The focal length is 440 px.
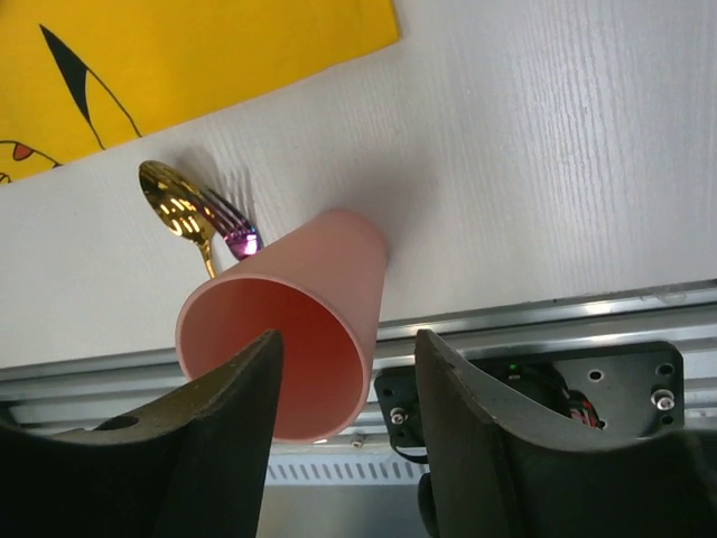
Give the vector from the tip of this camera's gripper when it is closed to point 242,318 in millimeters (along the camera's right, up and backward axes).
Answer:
(-54, -3, -70)

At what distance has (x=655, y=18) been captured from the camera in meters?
0.21

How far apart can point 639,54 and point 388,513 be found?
39.2cm

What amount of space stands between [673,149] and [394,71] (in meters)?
0.15

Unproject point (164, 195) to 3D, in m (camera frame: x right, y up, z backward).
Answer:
(-0.126, 0.050, -0.282)

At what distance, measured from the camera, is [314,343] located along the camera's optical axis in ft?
0.78

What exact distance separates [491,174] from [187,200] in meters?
0.19

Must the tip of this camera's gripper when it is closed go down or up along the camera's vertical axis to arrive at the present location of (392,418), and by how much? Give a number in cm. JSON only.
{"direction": "down", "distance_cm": 9.2}

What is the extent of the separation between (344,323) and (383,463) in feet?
0.81

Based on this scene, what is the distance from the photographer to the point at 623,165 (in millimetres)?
237

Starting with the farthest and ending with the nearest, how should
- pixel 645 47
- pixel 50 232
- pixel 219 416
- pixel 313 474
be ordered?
pixel 313 474 > pixel 50 232 > pixel 645 47 > pixel 219 416

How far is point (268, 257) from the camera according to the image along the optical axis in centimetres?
19.2

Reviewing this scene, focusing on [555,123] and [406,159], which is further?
[406,159]

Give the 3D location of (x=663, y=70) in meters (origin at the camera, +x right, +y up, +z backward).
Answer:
(0.151, 0.100, -0.215)

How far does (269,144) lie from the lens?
0.904ft

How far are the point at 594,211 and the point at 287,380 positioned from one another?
0.20 m

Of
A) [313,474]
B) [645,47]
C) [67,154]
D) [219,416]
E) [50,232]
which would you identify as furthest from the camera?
[313,474]

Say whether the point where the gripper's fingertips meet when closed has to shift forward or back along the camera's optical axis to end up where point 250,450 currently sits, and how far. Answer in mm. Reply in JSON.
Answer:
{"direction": "back", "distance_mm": 52}

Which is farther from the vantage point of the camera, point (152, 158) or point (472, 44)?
point (152, 158)

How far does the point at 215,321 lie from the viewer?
0.20 metres

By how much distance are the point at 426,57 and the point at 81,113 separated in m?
0.23

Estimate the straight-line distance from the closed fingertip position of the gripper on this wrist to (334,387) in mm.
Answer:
72

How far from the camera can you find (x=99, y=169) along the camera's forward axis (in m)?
0.31

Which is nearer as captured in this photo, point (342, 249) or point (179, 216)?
point (342, 249)

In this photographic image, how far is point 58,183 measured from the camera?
324 mm

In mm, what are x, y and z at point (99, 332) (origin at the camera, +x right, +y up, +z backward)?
(-228, -52, -383)

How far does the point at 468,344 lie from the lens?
30.4cm
